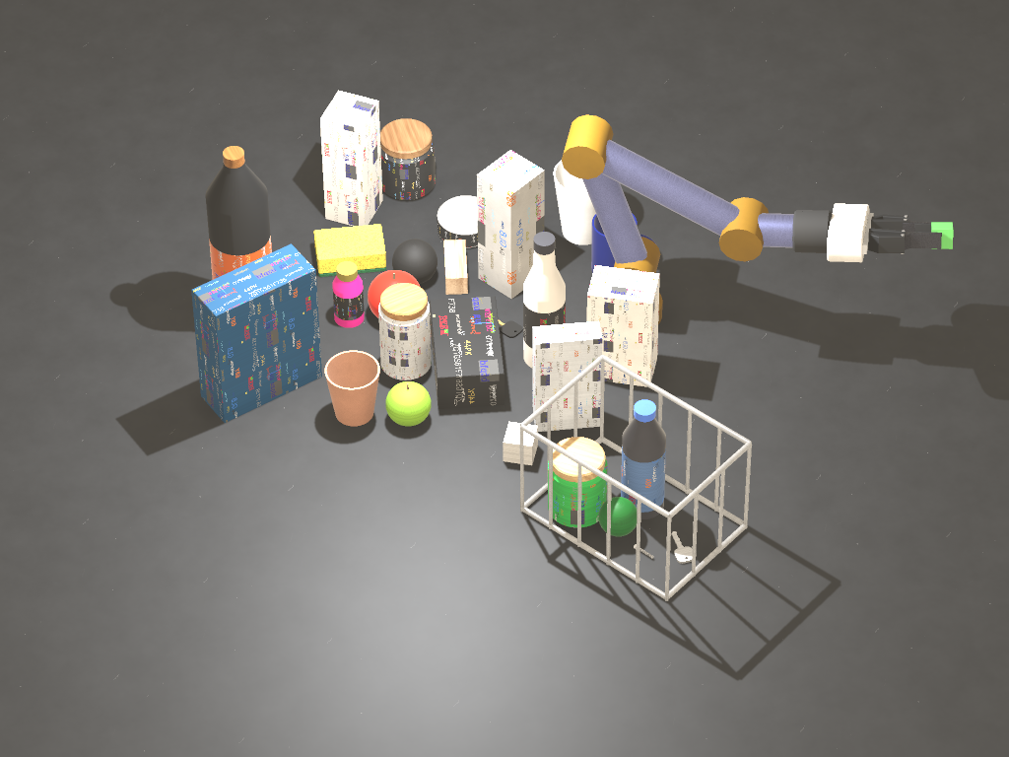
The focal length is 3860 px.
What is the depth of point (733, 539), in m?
5.285
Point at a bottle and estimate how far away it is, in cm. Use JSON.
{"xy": [644, 457], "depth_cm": 523.1}
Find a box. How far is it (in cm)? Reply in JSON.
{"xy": [257, 332], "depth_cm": 537.7}
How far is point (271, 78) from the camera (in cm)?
598.0
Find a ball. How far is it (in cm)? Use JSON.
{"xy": [619, 516], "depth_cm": 525.8}
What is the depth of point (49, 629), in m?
5.186
